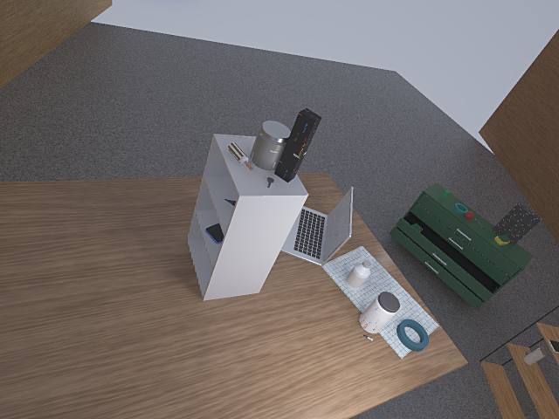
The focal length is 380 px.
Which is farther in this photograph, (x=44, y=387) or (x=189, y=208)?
(x=189, y=208)

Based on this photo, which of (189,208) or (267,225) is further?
(189,208)

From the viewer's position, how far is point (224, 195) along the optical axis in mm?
1148

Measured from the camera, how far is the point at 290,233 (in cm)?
156.8

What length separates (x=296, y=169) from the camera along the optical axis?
1.031 meters

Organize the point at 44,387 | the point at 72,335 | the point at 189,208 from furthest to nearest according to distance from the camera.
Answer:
the point at 189,208 → the point at 72,335 → the point at 44,387

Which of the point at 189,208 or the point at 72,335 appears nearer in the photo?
the point at 72,335

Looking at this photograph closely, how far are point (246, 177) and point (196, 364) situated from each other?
0.543 m

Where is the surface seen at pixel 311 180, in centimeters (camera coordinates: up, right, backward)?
(14.7, 16.0, -191.9)

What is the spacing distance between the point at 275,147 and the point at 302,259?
2.048 feet

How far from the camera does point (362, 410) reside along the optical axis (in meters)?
1.133

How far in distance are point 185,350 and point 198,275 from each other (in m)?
0.262

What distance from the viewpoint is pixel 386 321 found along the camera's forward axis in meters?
1.295

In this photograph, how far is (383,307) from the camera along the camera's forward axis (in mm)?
1260

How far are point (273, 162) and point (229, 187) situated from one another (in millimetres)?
216

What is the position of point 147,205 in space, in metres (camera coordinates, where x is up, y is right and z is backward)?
(0.015, -0.498, -1.438)

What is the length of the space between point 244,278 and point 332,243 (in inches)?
17.07

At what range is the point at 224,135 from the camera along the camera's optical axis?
43.39 inches

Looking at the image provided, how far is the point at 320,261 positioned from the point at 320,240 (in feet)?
0.376

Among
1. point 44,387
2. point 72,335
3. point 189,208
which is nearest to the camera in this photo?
point 44,387

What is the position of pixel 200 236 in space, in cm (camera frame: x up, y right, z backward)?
(-9.6, -28.6, -138.2)

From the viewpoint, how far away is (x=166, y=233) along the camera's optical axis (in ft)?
4.502

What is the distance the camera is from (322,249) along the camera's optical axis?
156.3 centimetres
